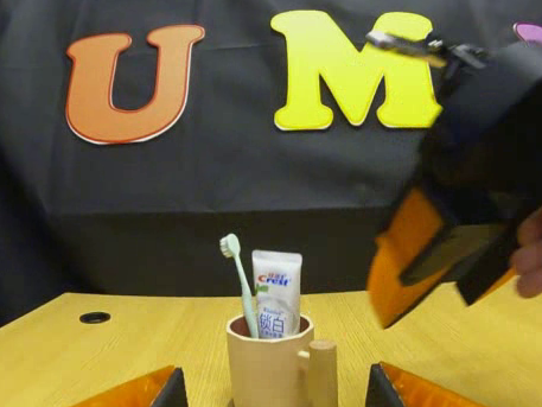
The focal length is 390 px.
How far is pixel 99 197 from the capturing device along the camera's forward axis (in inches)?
25.24

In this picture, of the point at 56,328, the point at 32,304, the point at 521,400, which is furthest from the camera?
the point at 32,304

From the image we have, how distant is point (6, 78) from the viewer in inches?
23.73

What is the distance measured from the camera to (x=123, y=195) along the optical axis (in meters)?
0.65

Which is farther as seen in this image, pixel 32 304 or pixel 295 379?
pixel 32 304

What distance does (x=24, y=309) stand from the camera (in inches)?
24.59

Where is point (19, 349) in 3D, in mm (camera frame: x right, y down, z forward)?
(-316, 201, 364)

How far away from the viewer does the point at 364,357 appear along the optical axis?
38.1cm

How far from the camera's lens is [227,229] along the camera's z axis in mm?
662

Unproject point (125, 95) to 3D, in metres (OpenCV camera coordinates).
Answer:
(-0.273, -0.231, 0.649)

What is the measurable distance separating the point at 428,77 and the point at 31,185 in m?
0.81

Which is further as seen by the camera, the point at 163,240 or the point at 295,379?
the point at 163,240

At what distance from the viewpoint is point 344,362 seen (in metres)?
0.38

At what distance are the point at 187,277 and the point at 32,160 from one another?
39.6cm

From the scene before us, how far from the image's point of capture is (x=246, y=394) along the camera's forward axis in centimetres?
27.1

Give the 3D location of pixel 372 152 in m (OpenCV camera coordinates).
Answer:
(0.186, -0.107, 0.672)

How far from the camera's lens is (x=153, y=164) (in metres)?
0.65

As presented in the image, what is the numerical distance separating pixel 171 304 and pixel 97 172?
30.0 centimetres

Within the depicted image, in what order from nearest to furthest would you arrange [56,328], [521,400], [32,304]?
[521,400] → [56,328] → [32,304]

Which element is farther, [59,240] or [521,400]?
[59,240]

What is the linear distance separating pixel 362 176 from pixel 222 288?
1.131 ft

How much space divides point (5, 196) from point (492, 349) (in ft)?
2.85

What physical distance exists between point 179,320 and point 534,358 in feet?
1.57
